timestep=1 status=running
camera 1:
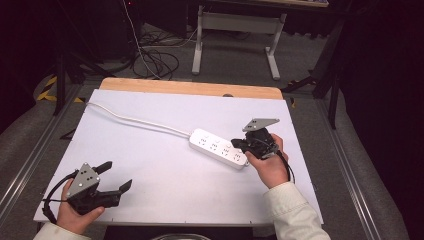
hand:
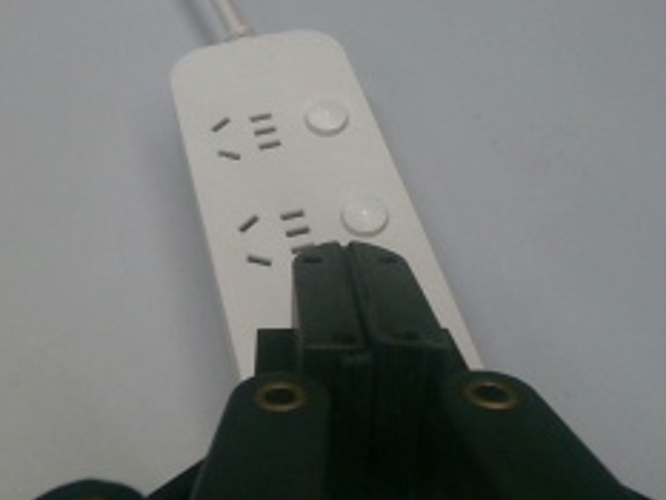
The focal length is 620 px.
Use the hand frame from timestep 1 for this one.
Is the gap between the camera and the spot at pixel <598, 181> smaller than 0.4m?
Yes
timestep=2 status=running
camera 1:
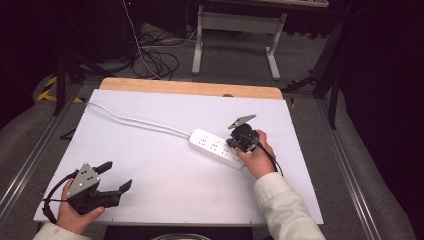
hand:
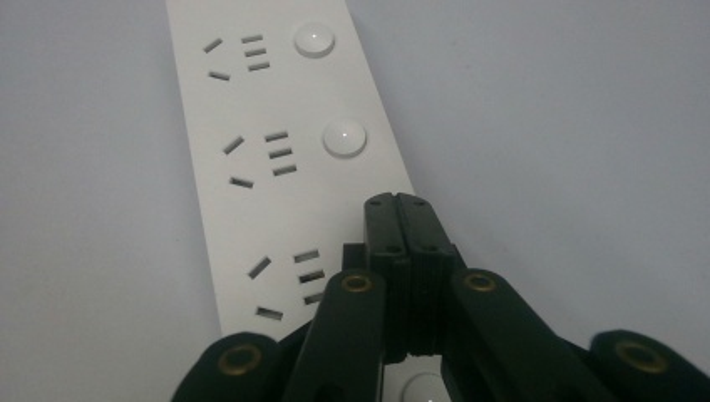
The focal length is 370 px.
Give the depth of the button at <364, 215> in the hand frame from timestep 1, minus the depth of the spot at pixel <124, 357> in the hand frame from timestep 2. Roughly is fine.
0.07m
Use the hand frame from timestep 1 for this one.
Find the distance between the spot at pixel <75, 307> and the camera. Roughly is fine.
0.21m
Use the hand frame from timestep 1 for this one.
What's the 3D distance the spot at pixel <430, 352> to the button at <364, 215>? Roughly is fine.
0.12m
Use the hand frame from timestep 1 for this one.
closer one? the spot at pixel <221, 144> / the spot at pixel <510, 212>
The spot at pixel <221, 144>
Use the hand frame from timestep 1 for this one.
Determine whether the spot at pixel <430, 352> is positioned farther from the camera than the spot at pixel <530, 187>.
No
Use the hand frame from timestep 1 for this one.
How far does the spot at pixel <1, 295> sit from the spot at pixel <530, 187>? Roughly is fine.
0.20m
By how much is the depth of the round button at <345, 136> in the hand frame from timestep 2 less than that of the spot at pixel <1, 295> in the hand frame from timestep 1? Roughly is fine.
0.09m
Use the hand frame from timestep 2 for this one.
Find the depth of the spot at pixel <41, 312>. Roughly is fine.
0.13m
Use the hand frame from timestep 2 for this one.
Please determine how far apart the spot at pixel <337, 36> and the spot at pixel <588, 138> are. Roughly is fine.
0.12m
